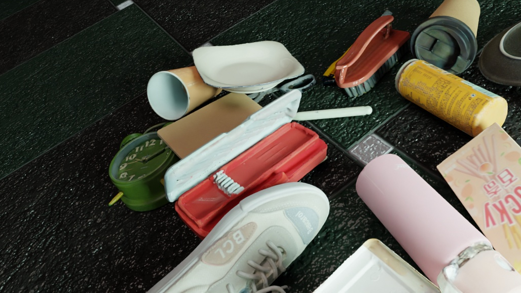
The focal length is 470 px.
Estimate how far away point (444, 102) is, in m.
0.574
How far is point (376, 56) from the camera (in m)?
0.684
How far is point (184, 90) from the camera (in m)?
0.729
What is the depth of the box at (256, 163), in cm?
55.8
